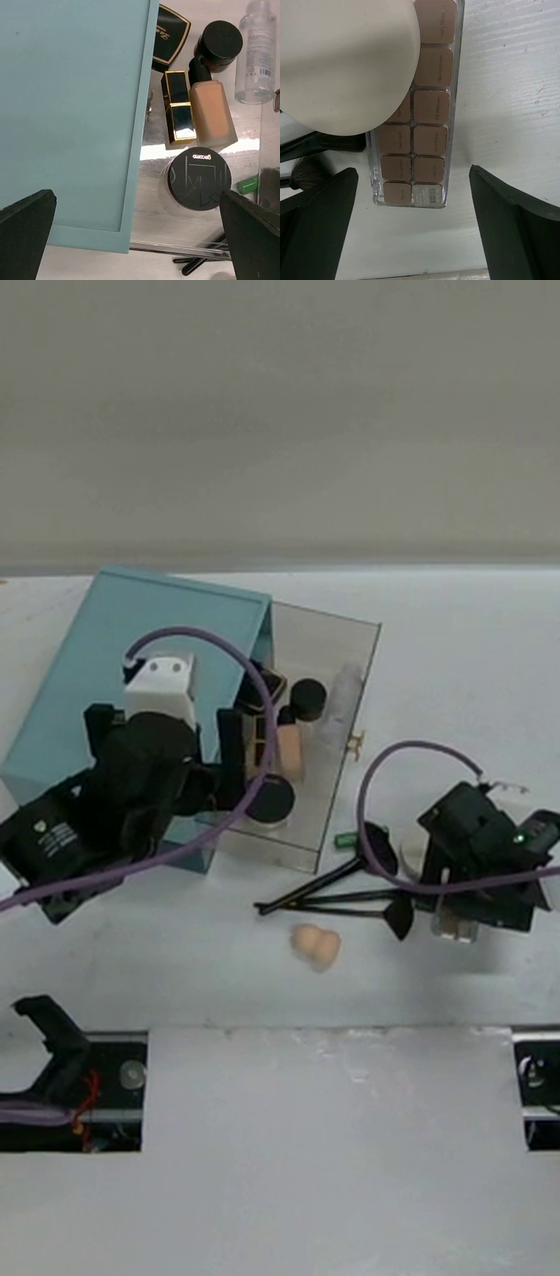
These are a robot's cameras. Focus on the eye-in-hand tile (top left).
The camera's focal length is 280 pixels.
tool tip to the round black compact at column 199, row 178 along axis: 7.9cm
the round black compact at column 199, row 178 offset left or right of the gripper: right: 5.2cm
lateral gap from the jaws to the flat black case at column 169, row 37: right: 2.5cm
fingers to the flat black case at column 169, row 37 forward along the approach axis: 21.6cm
